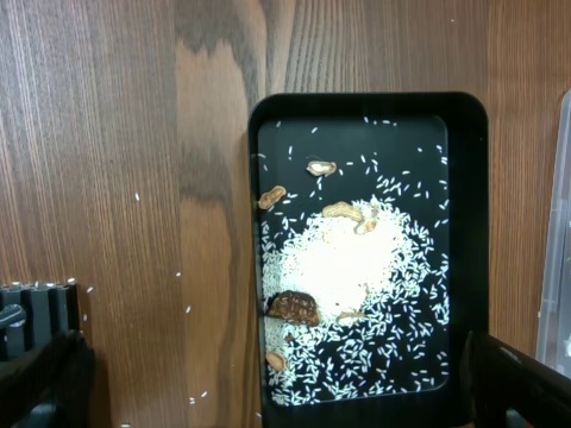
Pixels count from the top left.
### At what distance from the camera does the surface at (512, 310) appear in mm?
The camera sees the surface at (512, 310) at a depth of 364 millimetres.

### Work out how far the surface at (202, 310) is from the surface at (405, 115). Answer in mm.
The distance separating the surface at (202, 310) and the surface at (405, 115) is roughly 239 millimetres.

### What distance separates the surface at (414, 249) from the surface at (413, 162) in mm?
Measured point to point, the surface at (414, 249) and the surface at (413, 162) are 76 millimetres apart.

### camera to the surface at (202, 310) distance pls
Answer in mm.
From where the picture was taken, the surface at (202, 310) is about 324 millimetres away.

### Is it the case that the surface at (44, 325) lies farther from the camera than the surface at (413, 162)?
no

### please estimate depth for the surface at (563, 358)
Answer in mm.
The surface at (563, 358) appears at a camera distance of 358 millimetres.

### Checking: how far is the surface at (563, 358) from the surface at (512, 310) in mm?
Measured in 3D, the distance from the surface at (563, 358) to the surface at (512, 310) is 62 millimetres.

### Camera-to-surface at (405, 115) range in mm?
In camera coordinates, the surface at (405, 115) has a depth of 333 millimetres.

